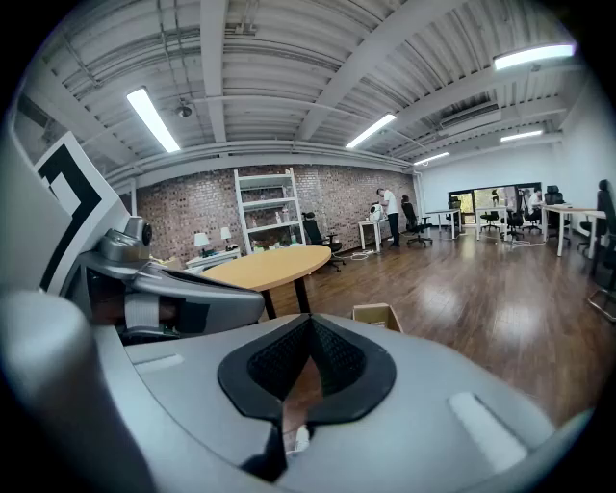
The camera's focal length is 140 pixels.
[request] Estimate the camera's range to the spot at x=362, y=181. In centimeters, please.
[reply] 395.9
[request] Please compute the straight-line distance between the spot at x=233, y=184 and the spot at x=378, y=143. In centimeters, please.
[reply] 405.6
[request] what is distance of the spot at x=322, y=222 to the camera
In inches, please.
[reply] 136.7
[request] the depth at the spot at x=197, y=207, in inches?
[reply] 91.7
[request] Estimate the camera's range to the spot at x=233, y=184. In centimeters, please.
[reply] 259.4
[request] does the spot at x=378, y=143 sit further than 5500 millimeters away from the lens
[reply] nope
